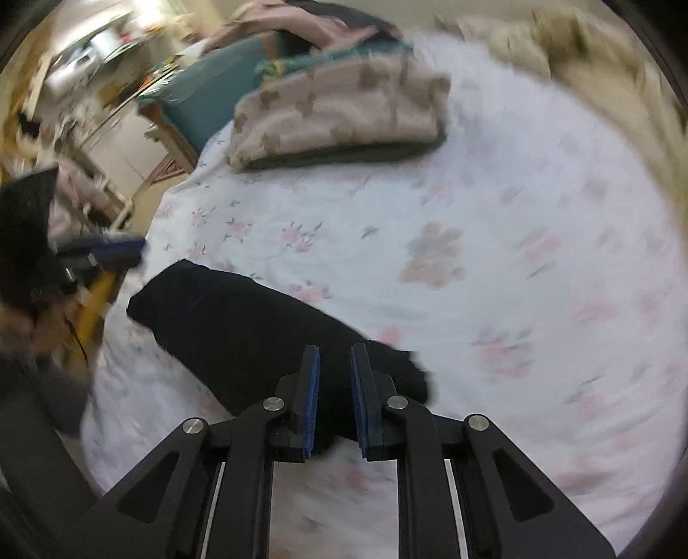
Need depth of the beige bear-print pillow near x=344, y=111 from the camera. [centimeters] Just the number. 29.6
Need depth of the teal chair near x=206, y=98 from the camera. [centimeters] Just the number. 42.5
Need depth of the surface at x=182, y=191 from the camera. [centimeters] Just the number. 41.5
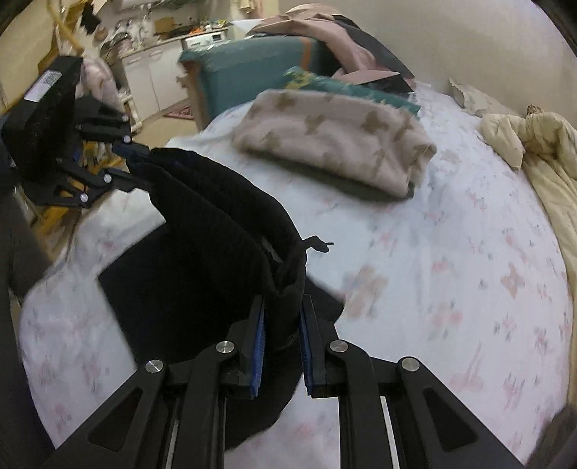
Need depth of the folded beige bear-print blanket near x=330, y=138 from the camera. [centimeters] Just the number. 34.8
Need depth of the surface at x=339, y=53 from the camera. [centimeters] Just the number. 64.1
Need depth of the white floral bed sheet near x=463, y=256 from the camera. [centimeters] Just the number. 26.4
